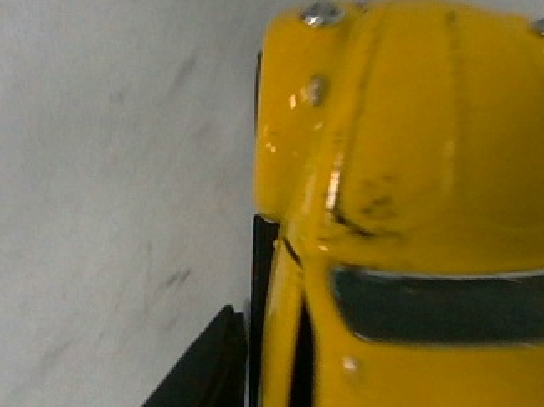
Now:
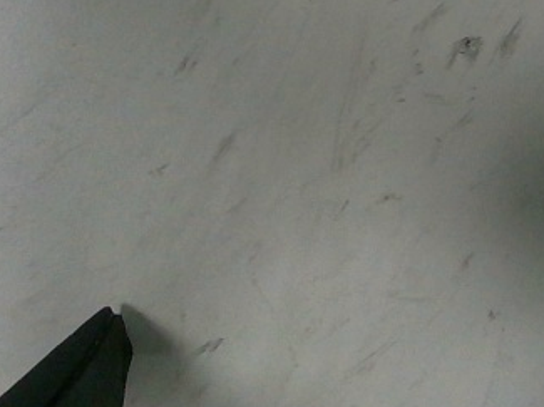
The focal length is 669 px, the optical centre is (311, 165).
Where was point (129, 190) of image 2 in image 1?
[89, 116]
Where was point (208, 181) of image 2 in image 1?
[170, 106]
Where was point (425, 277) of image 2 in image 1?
hidden
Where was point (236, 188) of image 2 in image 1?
[199, 112]
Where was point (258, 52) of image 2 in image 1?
out of view
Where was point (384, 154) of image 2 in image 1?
hidden
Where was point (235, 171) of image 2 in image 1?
[197, 95]
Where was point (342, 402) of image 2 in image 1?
hidden
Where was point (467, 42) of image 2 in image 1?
out of view
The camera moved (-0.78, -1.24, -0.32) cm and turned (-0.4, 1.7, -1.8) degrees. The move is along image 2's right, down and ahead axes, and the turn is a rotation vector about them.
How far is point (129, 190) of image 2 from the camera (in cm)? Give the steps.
In image 1: (89, 116)
Lens distortion: small
With the camera's turn undone = (89, 116) rotated by (0.4, -1.7, 1.8) degrees = (68, 103)
Shift in y = 103 - 190 = -87 px
Pixels from centre = 103 - 165 = -62 px
Depth = (focal length * move down - pixels from centre * move ahead) / shift = (669 * (-1.24) - (-62) * (-0.32)) / (-87) = (-829.56 - 19.84) / (-87) = -849.4 / (-87) = 9.8 cm
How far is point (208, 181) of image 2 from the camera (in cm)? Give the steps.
In image 1: (170, 106)
Lens distortion: small
With the camera's turn undone = (170, 106) rotated by (0.4, -1.7, 1.8) degrees = (151, 96)
Shift in y = 96 - 181 = -85 px
Pixels from centre = 96 - 165 = -69 px
Depth = (focal length * move down - pixels from centre * move ahead) / shift = (669 * (-1.24) - (-69) * (-0.32)) / (-85) = (-829.56 - 22.08) / (-85) = -851.64 / (-85) = 10.0 cm
